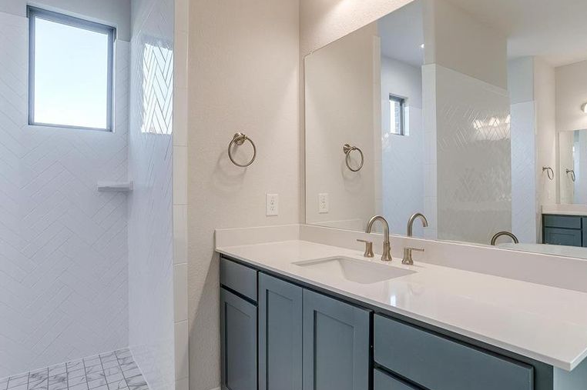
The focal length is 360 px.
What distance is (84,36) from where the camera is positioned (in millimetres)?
2617

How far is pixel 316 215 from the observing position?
2.14m

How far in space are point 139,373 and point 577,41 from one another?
2.77 meters

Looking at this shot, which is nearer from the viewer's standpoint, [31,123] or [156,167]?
[156,167]

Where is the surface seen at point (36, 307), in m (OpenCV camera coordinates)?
(-1.67, 0.73, 2.31)

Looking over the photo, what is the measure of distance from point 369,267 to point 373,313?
0.55 m

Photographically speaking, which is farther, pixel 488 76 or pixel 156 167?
pixel 156 167

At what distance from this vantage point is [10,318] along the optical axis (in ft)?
7.33

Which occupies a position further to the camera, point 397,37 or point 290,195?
point 290,195

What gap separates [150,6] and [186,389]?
2.14 meters

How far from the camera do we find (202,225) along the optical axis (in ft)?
6.07

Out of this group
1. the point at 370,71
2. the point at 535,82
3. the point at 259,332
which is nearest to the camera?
the point at 535,82

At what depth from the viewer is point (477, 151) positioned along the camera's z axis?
1419 mm

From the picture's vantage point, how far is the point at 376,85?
1.82m

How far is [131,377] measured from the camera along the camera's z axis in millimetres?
2248

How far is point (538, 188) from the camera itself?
1299 mm

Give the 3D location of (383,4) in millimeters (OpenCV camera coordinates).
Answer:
(426, -906, 1739)

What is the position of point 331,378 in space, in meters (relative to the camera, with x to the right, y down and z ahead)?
(0.13, 0.61, 1.18)

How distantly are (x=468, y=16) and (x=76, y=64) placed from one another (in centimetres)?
253

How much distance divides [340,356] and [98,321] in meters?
2.12

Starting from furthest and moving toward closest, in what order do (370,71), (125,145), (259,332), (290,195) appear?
(125,145), (290,195), (370,71), (259,332)

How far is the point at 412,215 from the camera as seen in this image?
1.62 m

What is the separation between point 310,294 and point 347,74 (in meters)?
1.27
